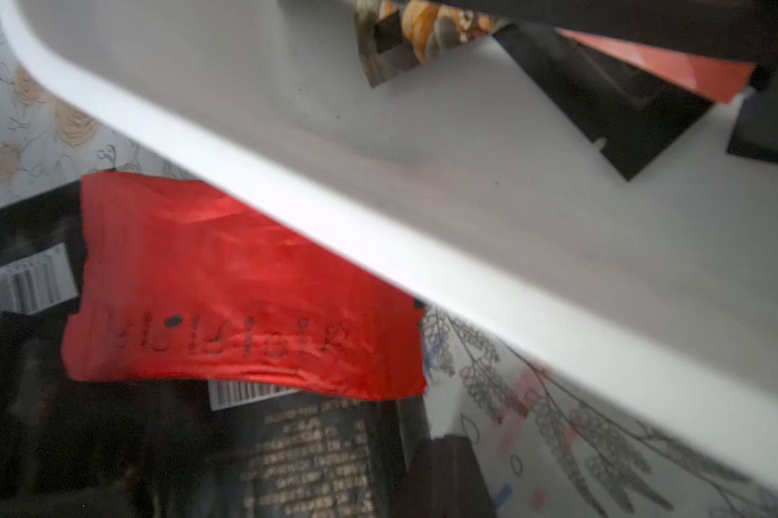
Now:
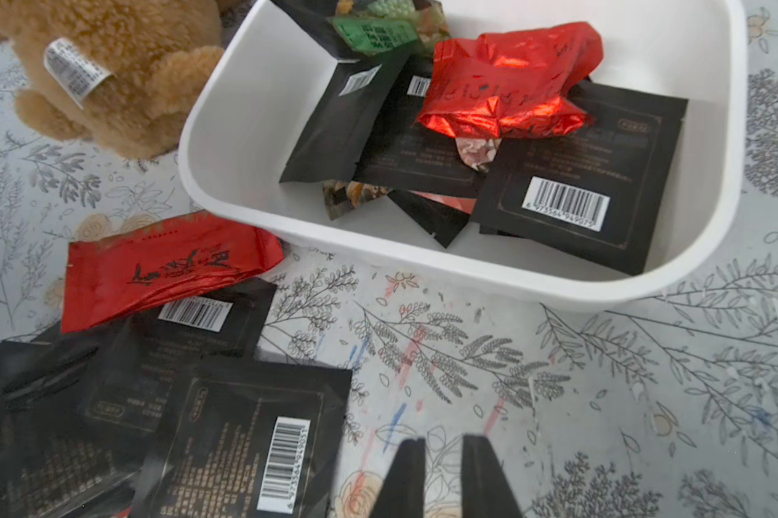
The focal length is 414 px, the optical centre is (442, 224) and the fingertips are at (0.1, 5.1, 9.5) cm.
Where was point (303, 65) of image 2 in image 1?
out of view
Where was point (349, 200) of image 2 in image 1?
[408, 45]
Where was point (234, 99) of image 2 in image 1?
out of view
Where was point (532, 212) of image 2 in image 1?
out of view
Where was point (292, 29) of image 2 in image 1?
out of view
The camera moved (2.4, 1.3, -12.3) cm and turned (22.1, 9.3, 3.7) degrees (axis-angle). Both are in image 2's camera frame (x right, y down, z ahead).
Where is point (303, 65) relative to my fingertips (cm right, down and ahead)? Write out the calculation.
Match in image 1: out of view, so can't triangulate
Depth by eye ≈ 26.9 cm
Right of the camera ≈ -9.1 cm
Down from the camera ≈ -9.6 cm
Offset = (right, down, depth) - fingertips = (-9.1, -9.6, 26.9) - (0.1, 5.1, 9.5) = (-9.2, -14.7, 17.4) cm
Between the fingers? no
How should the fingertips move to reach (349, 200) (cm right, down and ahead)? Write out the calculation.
Match in image 1: (408, 45)
Lens distortion: small, but non-square pixels can throw off triangulation
Depth by eye ≈ 23.6 cm
Right of the camera ≈ -5.3 cm
Down from the camera ≈ -1.2 cm
Offset = (right, down, depth) - fingertips = (-5.3, -1.2, 23.6) - (0.1, 5.1, 9.5) = (-5.4, -6.3, 14.1) cm
Between the fingers? no
